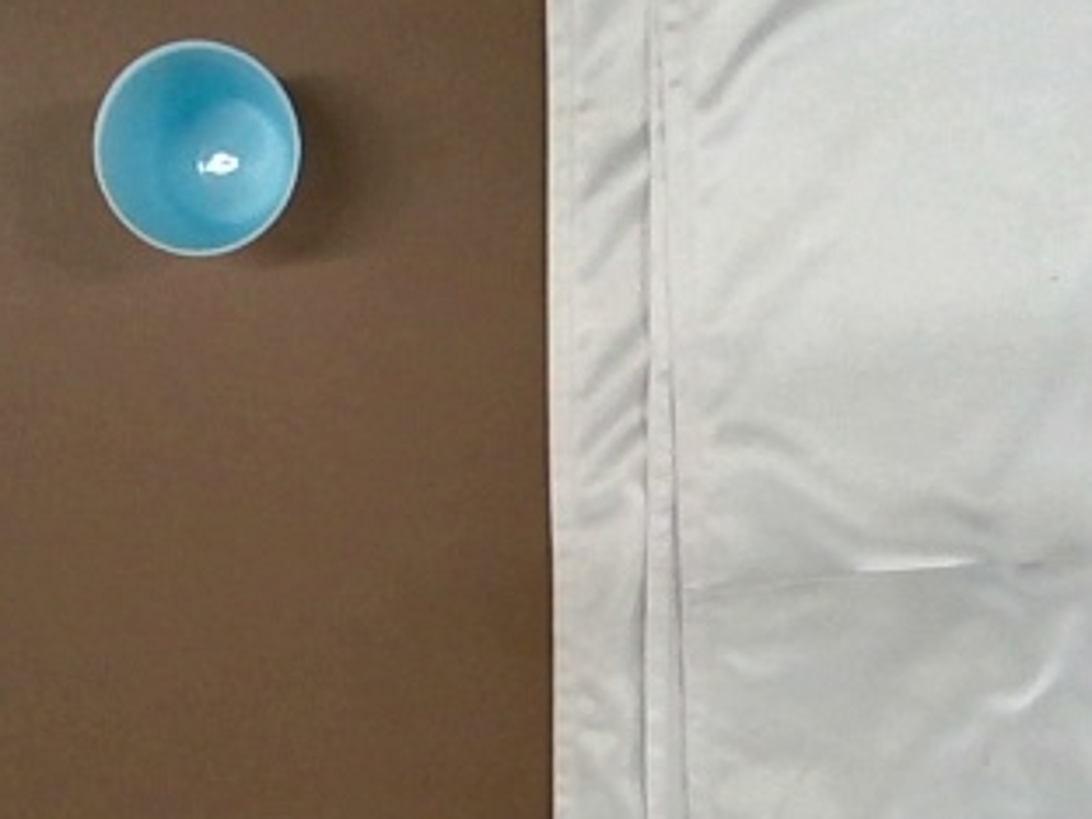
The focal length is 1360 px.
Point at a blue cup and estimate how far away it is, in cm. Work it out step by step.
Location: (197, 145)
Opposite edges: (122, 73), (270, 221)
Apparent size = √((270 − 122)² + (221 − 73)²) = 209 px
Actual size ≈ 8.5 cm
Distance = focal length × actual size / apparent size = 1360 × 8.5 / 209 = 55.3 cm
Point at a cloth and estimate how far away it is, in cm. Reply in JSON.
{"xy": [1048, 344], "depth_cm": 57.2}
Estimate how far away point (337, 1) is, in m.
0.562
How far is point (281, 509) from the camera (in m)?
0.601
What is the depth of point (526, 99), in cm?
56.5
